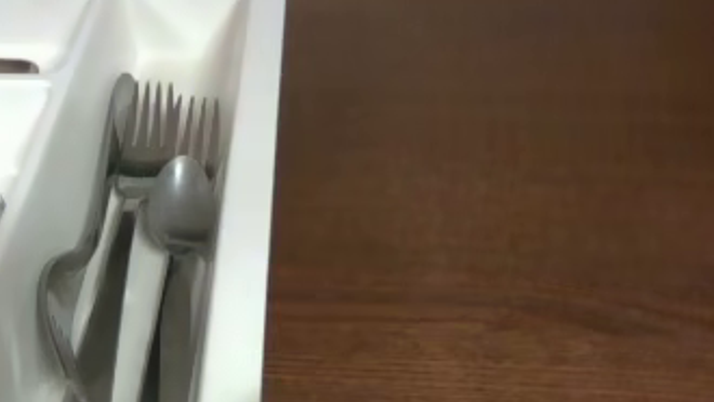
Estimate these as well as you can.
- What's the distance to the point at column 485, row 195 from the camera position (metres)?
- 0.339 metres.
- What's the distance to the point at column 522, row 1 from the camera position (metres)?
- 0.474 metres.
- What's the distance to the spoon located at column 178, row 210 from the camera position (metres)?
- 0.285 metres.
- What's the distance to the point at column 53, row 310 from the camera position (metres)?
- 0.252 metres.
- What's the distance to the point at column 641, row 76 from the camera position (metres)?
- 0.422 metres.
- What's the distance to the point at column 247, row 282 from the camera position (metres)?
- 0.225 metres.
